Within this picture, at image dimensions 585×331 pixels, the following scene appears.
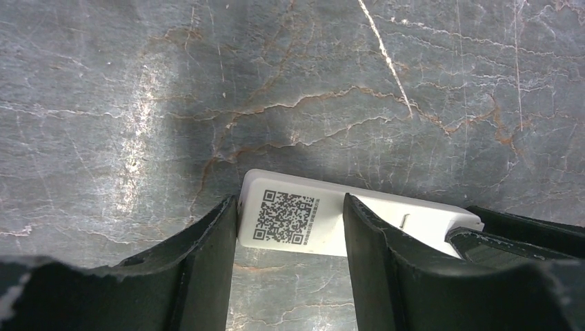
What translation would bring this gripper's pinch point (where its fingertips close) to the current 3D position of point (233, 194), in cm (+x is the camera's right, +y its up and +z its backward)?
(-3.1, 0.4, -0.5)

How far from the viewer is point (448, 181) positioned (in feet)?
0.632

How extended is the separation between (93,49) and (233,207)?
0.086 metres

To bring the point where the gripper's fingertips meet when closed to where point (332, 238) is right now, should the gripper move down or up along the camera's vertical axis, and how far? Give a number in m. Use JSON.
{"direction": "down", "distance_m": 0.018}

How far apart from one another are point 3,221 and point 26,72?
66 mm

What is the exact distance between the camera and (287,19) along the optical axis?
13.6 centimetres

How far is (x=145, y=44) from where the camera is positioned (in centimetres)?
12.3

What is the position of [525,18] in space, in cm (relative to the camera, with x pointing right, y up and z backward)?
(13.3, 8.6, -17.2)

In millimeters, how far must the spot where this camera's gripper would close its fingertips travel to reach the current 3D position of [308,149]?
31

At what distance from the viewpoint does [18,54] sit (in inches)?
4.44

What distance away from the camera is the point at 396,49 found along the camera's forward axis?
155 millimetres

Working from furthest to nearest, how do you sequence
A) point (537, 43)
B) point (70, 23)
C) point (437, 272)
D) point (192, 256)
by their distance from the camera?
point (537, 43) > point (70, 23) > point (192, 256) > point (437, 272)

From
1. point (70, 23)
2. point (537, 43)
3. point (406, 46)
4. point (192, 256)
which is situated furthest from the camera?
point (537, 43)

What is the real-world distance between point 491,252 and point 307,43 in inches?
5.90

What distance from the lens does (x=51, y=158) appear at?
0.414ft

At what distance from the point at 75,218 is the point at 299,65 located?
127 mm

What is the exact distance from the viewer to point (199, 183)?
0.483 feet

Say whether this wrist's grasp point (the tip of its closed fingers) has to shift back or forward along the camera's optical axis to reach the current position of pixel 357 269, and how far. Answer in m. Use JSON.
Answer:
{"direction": "back", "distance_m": 0.033}

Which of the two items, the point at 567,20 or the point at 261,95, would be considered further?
the point at 567,20

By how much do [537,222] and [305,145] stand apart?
14.6 centimetres

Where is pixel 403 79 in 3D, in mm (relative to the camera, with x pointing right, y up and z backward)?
(58, 47, -162)

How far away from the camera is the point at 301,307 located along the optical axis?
0.190m

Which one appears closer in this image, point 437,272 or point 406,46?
point 437,272

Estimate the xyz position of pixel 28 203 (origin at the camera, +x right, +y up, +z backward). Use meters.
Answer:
(-0.118, -0.017, -0.129)

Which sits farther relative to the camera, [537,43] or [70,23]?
[537,43]

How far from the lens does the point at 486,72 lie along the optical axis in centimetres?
17.5

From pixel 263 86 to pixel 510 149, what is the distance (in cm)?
17.2
